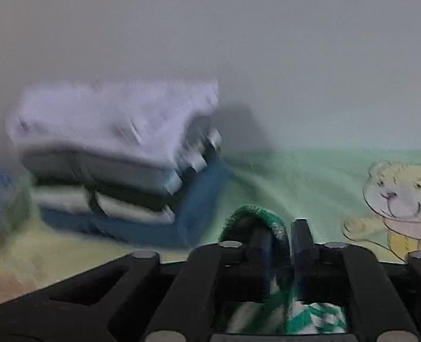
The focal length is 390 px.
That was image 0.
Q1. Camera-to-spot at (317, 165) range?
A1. Somewhere near 56.6 cm.

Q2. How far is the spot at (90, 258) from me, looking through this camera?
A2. That's 50.6 cm.

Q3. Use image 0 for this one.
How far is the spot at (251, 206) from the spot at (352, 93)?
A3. Roughly 21.3 cm in a straight line.

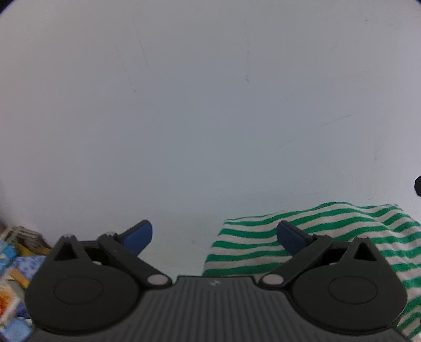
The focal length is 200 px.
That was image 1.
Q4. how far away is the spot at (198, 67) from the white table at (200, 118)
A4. ~6.5 cm

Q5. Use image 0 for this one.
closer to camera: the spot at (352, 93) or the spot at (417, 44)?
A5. The spot at (417, 44) is in front.

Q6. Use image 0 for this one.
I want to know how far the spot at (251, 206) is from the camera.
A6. Roughly 53.1 cm.

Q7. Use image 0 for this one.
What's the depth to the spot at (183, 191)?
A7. Close to 50.2 cm.

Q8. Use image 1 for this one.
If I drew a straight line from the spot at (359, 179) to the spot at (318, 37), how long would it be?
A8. Just about 21.6 cm.

